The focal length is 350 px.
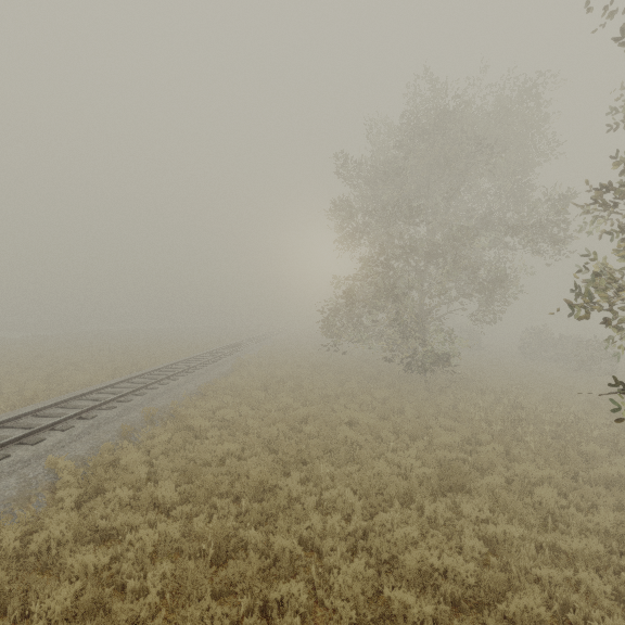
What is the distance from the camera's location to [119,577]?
5221 millimetres

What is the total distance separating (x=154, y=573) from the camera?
5.33 meters

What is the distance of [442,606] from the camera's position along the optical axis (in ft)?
16.8

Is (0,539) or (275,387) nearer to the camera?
(0,539)

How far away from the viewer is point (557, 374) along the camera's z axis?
81.6 feet

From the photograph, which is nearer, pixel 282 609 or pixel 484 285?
pixel 282 609

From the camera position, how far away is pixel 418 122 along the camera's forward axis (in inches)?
790

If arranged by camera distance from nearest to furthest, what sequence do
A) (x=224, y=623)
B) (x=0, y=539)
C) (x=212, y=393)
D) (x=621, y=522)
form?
(x=224, y=623) < (x=0, y=539) < (x=621, y=522) < (x=212, y=393)

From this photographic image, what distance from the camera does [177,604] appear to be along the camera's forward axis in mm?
4912

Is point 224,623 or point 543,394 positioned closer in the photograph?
point 224,623

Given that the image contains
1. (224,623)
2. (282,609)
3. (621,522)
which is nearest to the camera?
(224,623)

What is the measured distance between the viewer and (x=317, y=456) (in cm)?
997

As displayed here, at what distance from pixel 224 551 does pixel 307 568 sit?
1.48 meters

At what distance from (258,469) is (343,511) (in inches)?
95.4

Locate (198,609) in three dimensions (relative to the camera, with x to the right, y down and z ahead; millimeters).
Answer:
(-1559, 4041, 4577)

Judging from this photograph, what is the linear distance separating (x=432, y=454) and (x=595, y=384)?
60.3 ft

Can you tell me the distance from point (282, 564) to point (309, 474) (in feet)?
11.3

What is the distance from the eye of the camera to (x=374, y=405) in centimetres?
1550

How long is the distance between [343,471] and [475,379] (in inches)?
618

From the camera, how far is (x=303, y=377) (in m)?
21.5

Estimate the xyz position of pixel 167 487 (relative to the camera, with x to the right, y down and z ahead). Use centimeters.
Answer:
(-325, 394, 760)
